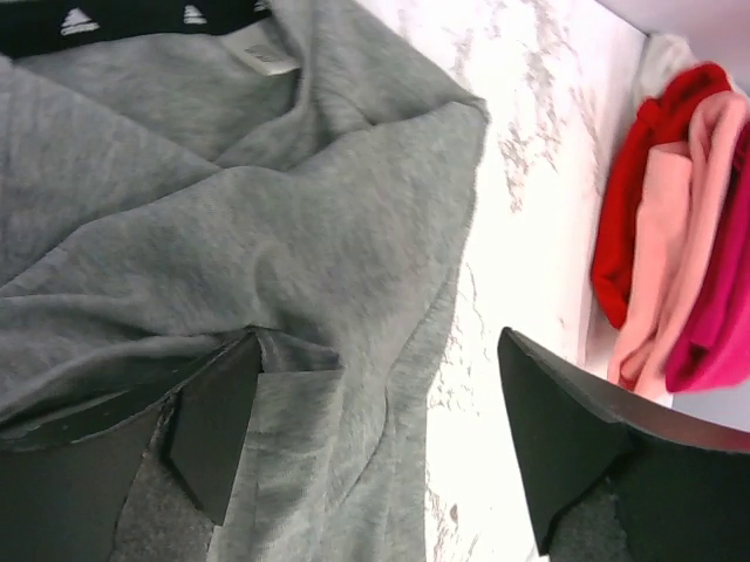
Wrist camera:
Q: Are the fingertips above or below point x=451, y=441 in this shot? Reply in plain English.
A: The fingertips appear above point x=451, y=441 in the shot.
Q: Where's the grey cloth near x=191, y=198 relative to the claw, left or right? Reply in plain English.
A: To bring the tool in line with the grey cloth near x=191, y=198, nudge it left.
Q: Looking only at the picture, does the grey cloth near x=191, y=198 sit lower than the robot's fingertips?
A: No.
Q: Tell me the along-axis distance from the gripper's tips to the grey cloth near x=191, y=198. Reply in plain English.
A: The remaining forward travel before the fingers are even with the grey cloth near x=191, y=198 is 21 millimeters.
